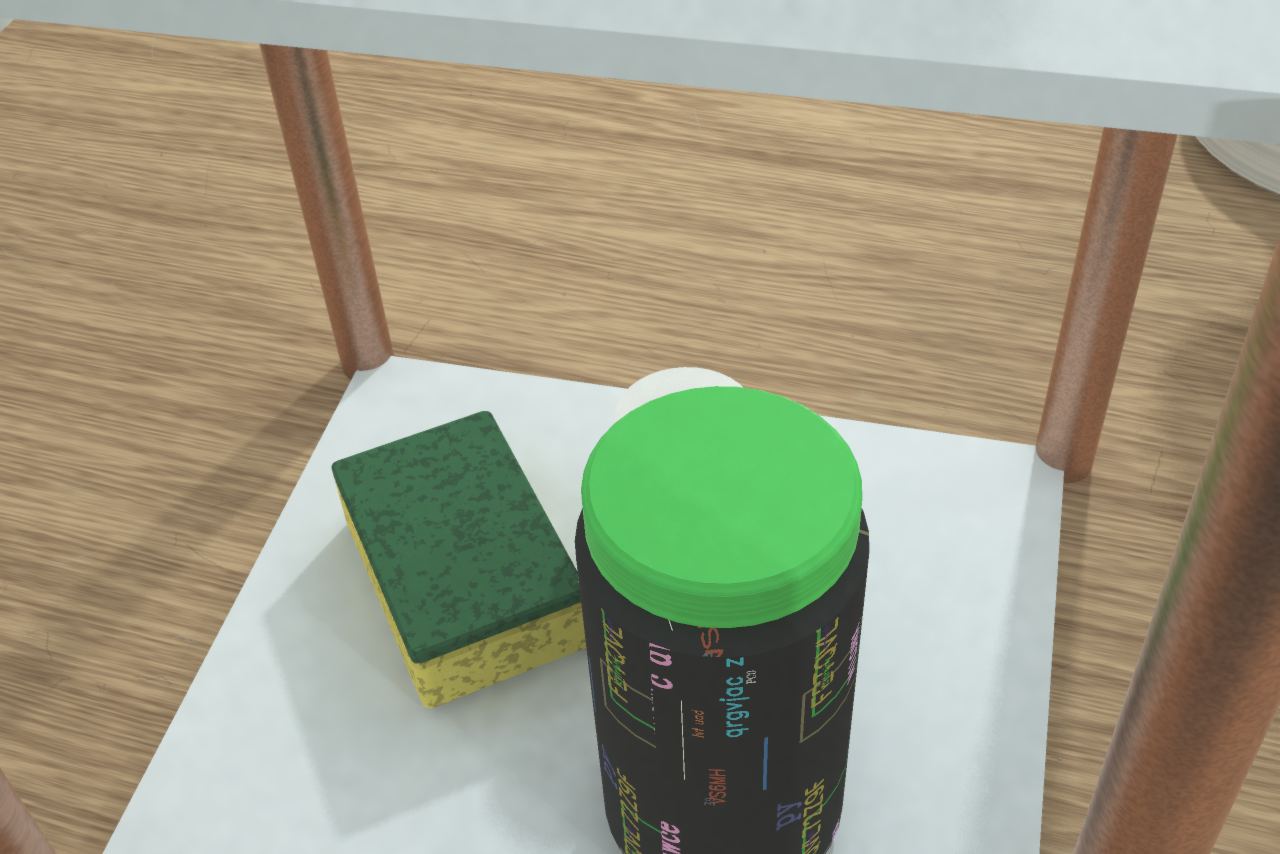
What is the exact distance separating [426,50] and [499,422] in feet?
1.24

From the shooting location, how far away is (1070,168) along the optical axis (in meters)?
0.65

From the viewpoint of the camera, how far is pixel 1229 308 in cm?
58.8

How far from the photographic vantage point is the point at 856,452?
53.5 centimetres

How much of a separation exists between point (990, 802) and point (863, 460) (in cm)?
13.7

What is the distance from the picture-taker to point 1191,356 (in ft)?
1.87

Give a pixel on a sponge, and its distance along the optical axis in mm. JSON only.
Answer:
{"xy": [461, 557], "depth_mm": 470}

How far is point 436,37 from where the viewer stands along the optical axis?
0.18 m

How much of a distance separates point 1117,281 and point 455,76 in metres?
0.37

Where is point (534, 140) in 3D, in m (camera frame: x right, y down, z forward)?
(-0.048, -0.130, 0.685)

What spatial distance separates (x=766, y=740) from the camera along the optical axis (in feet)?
1.17

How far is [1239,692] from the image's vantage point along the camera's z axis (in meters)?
0.21

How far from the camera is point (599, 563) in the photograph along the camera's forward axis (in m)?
0.34

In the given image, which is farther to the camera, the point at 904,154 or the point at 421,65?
the point at 421,65

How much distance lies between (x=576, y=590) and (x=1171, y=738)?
0.839 feet

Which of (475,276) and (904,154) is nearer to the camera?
(475,276)

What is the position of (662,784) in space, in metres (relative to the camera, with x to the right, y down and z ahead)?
(0.006, 0.089, 0.376)
